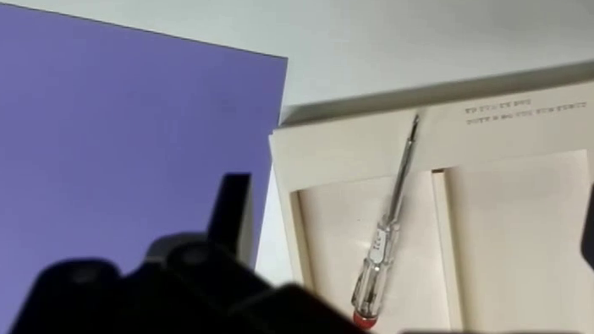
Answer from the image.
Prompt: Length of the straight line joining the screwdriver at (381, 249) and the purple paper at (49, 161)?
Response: 210 mm.

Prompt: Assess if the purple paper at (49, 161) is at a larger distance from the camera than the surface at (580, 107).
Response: Yes.

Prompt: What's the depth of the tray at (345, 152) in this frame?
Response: 342 mm.

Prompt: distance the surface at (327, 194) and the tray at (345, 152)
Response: 40 mm.

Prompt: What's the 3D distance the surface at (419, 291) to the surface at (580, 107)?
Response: 143 mm.

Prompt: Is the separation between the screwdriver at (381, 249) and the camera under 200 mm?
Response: No.

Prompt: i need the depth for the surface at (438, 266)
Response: 379 mm.

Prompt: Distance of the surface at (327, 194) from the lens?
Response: 373 mm.

